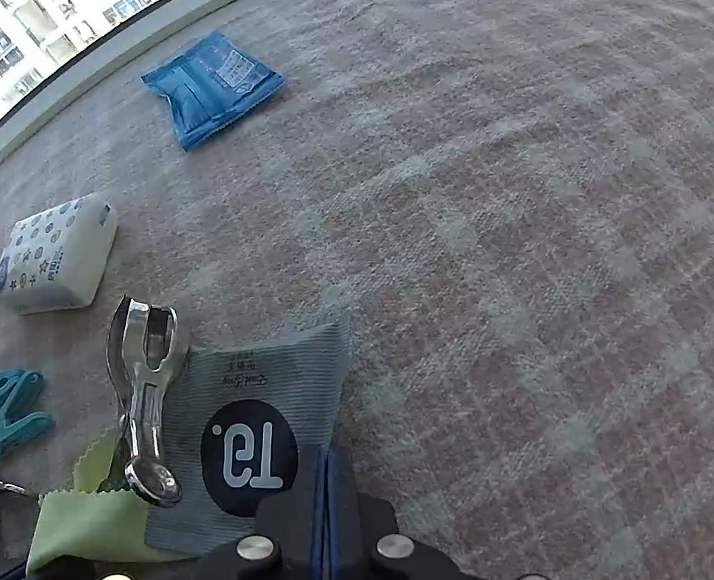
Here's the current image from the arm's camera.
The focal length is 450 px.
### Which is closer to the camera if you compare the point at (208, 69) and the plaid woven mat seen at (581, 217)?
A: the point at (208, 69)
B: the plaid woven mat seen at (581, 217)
B: the plaid woven mat seen at (581, 217)

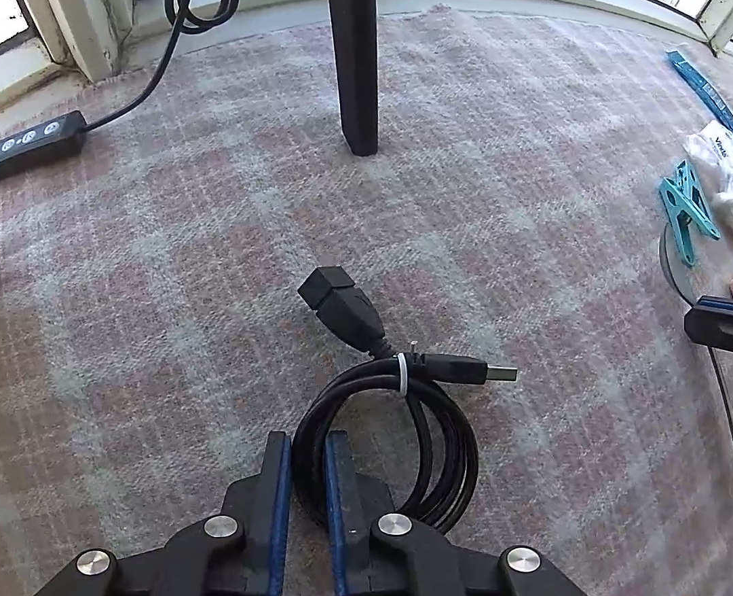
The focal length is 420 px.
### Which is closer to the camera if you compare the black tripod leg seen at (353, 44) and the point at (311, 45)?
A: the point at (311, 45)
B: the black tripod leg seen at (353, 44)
B: the black tripod leg seen at (353, 44)

